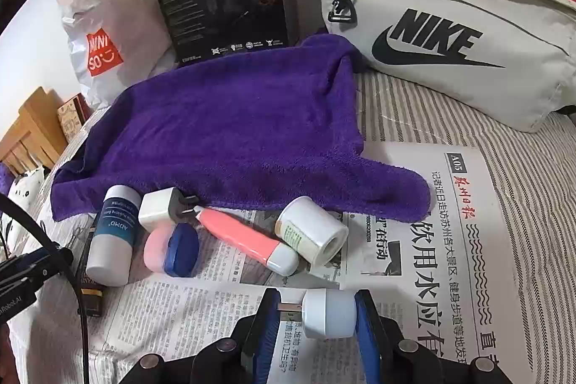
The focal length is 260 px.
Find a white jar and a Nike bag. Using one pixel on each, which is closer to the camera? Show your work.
White jar: at (313, 231), depth ~ 13.5 cm
Nike bag: at (460, 33), depth ~ 16.9 cm
Comparison: 13.5 < 16.9
Answer: white jar
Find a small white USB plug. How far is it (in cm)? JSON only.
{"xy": [327, 315], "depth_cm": 10.4}
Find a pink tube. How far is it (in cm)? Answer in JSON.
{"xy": [245, 239], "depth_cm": 15.3}
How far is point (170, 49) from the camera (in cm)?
32.8
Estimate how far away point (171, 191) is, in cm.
16.1
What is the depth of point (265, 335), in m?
0.082
